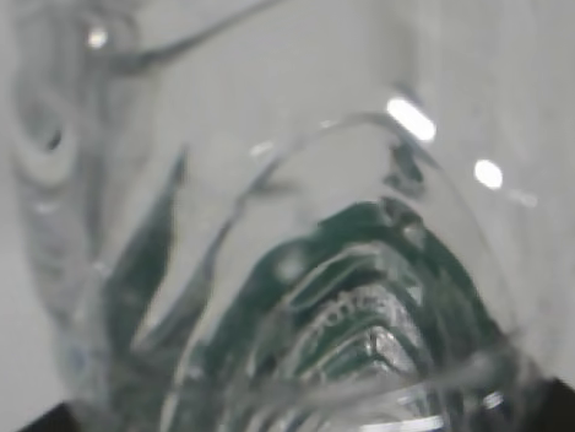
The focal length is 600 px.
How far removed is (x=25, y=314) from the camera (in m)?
0.318

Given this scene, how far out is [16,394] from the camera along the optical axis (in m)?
0.332

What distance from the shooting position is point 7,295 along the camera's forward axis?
30.5 centimetres

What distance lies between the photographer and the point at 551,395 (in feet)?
0.266

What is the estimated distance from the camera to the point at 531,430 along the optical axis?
0.240ft

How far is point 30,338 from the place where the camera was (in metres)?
0.325

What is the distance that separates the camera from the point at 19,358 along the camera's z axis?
1.067 feet

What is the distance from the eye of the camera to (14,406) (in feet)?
1.094
